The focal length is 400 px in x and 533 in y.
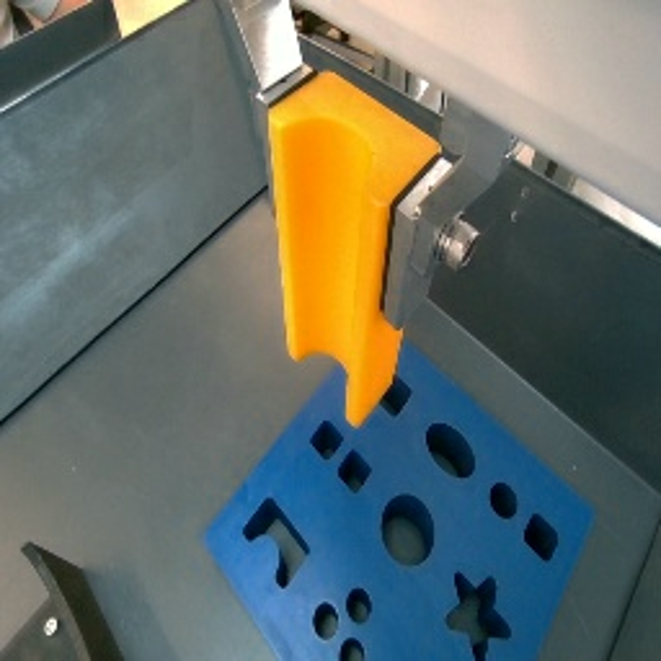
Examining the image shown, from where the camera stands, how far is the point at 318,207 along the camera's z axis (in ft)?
0.456

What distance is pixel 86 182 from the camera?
1.574 ft

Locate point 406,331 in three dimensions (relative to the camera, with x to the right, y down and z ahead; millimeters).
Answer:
(96, 1, 465)

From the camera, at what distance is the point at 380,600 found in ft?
0.993

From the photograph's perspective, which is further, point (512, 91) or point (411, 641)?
point (411, 641)

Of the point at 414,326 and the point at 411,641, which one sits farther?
the point at 414,326

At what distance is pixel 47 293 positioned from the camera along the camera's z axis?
458 mm

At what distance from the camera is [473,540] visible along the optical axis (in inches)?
12.50

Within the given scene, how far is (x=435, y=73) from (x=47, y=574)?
0.377 m

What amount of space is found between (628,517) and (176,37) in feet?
2.122

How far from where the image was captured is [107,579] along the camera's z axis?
1.198 feet

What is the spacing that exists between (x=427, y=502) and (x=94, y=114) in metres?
0.497

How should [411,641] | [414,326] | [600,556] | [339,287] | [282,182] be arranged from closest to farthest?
[282,182]
[339,287]
[411,641]
[600,556]
[414,326]

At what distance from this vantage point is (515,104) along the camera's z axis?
0.070 m

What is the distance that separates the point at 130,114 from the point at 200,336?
0.759ft

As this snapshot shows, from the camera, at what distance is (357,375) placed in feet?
0.512

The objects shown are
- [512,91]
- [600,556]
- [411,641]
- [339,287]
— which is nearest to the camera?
[512,91]

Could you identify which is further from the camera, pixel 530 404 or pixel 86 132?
pixel 86 132

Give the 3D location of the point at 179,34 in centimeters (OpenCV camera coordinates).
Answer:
(-18.8, -29.0, 52.2)

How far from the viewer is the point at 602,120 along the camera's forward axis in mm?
61

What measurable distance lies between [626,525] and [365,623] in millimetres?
255

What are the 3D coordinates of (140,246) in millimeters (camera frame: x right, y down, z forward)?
(-229, -79, 504)

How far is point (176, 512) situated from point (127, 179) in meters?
0.313
